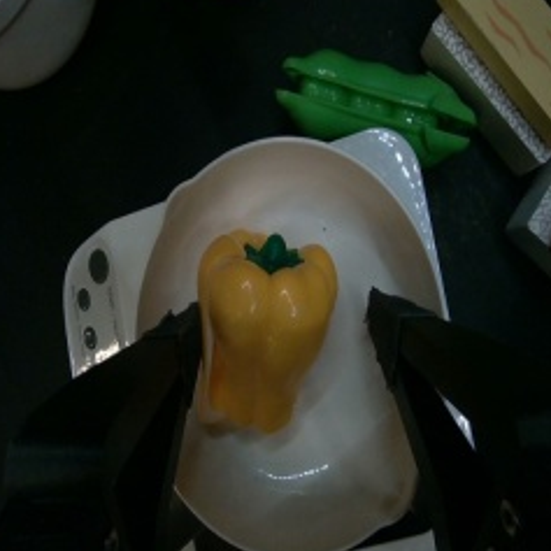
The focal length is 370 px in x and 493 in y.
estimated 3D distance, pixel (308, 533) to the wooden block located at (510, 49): 17.2 cm
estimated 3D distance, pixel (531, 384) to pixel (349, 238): 7.8 cm
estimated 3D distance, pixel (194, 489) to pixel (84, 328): 8.4 cm
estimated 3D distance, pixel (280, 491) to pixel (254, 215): 8.5 cm
